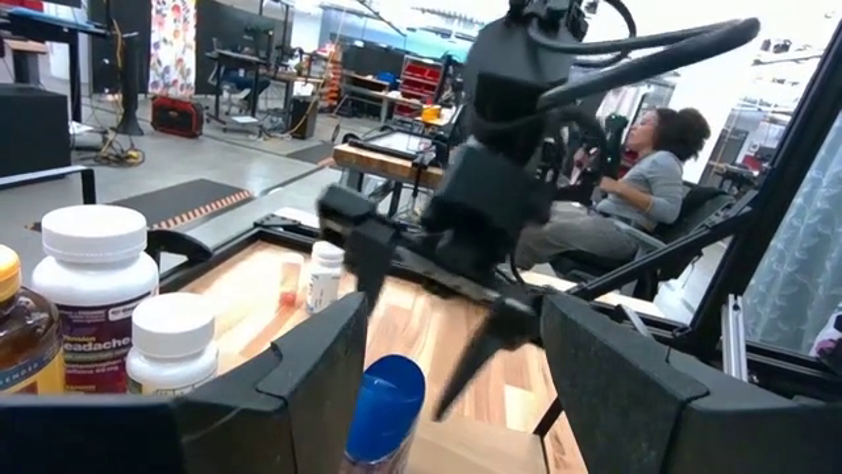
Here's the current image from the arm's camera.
Operator: Measured directly from the gripper's fingertips, is the white bottle at column 174, row 356 more than 380 millimetres away? Answer yes or no.
Robot: No.
Operator: Direction check: does moving the small orange bottle at column 30, row 323 to the white bottle at column 174, row 356 mean going left or right in the image?
Robot: Right.
Operator: Considering only horizontal position, should the white cap at column 92, row 235 be moved right or left to be centred in the frame?
Robot: Right.
